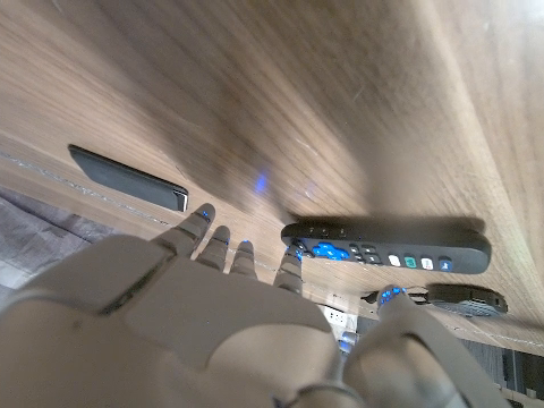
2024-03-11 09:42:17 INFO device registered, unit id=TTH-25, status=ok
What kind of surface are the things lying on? They are on a light brown surface with a wood grain.
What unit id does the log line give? TTH-25
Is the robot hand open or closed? The hand looks open, with its fingers spread and not closed into a fist.
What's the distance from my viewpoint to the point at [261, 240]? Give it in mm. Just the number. 308
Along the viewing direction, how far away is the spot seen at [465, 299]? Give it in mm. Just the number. 247
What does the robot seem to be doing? Reaching for a remote control
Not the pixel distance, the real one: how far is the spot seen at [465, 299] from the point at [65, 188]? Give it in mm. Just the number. 483
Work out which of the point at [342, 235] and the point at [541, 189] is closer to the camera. point at [541, 189]
